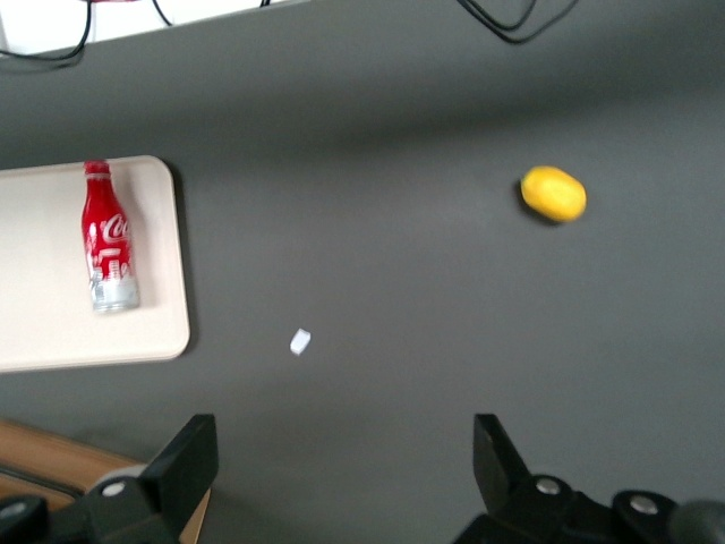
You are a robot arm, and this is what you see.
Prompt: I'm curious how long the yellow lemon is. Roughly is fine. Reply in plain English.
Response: Tip to tip, the yellow lemon measures about 8 centimeters.

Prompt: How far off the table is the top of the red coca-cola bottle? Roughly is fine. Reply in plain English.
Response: The top of the red coca-cola bottle is 4 centimeters above the table.

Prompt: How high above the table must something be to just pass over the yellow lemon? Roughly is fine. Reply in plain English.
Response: Measured up from the table, the highest point of the yellow lemon is at 5 centimeters.

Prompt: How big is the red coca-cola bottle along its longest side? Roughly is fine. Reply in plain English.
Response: A ruler laid along the red coca-cola bottle would read about 19 centimeters.

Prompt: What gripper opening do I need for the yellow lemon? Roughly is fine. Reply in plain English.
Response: To fit around the yellow lemon, the fingers should spread 5 centimeters.

